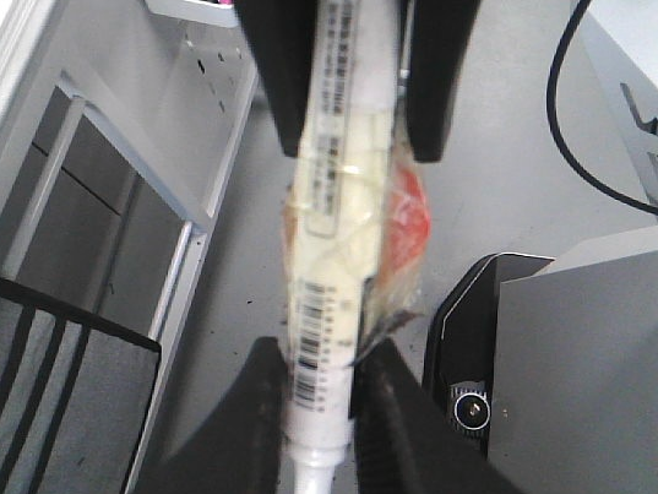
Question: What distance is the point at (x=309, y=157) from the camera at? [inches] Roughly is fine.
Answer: 4 in.

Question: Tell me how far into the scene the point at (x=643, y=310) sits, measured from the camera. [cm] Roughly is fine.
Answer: 53 cm.

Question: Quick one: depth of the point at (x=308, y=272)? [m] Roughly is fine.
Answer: 0.10 m.

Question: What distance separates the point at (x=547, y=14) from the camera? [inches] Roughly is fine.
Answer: 49 in.

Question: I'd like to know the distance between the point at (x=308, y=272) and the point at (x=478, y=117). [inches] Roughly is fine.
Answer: 46 in.

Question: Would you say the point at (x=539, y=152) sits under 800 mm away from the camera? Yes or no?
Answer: No.

